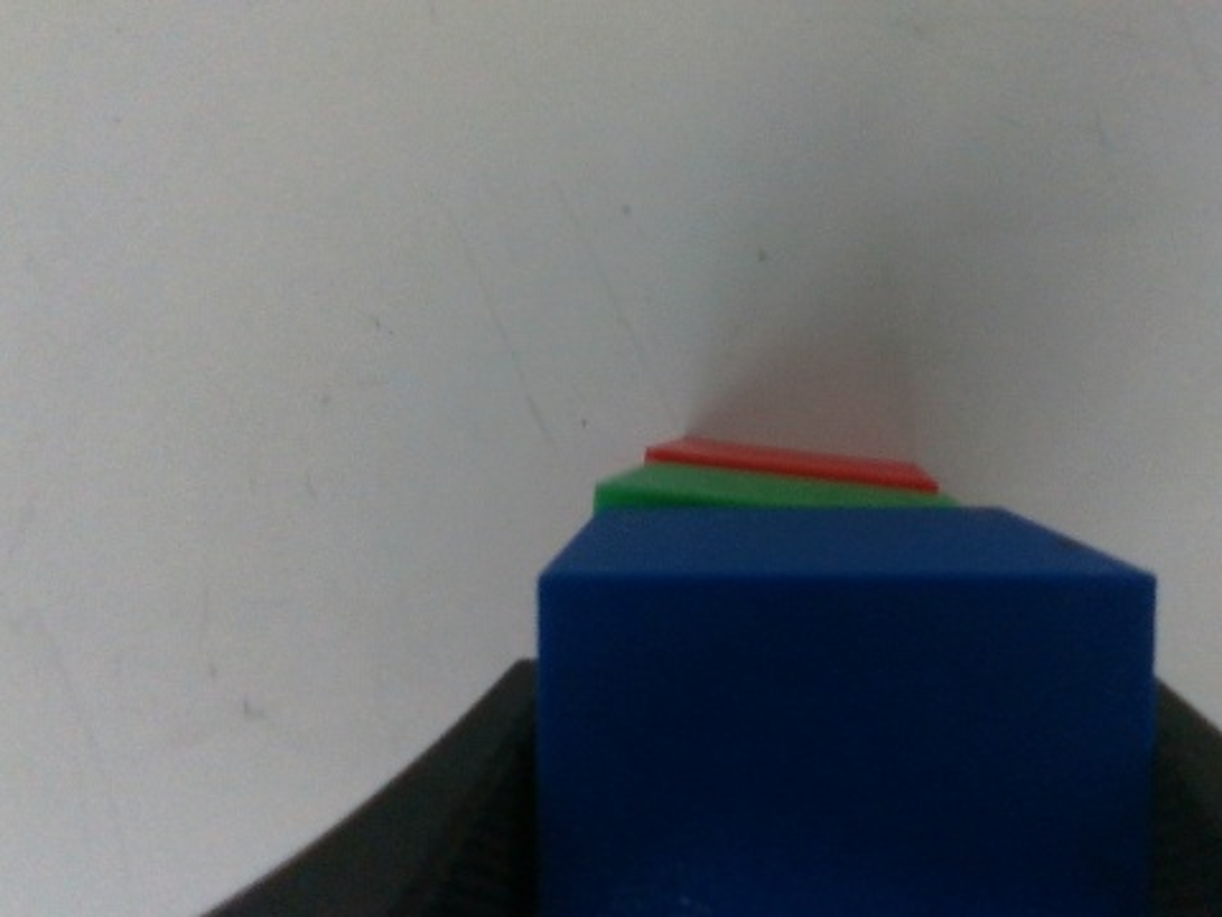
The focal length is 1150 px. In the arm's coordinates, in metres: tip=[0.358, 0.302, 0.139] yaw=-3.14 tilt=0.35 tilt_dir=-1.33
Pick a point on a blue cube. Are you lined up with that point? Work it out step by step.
Blue cube: at (846, 714)
Where the gripper would land: (820, 763)
Gap right in the picture ~ 0.002 m
Gap up in the picture ~ 0.009 m
Picture right, in the arm's axes = (cos(yaw), sin(yaw)) = (cos(-3.14), sin(-3.14)) = (-1.000, -0.002)
Picture up, in the arm's axes = (-sin(yaw), cos(yaw)) = (0.002, -1.000)
Move = gap right * picture right + gap up * picture up = 0.002 * (-1.000, -0.002) + 0.009 * (0.002, -1.000) = (-0.002, -0.009) m
New position = tip + move = (0.358, 0.302) + (-0.002, -0.009) = (0.356, 0.293) m
Distance to move = sqrt((-0.002)**2 + (-0.009)**2) = 0.009 m
Lined up (within 0.02 m)? 0.009 < 0.02, so yes
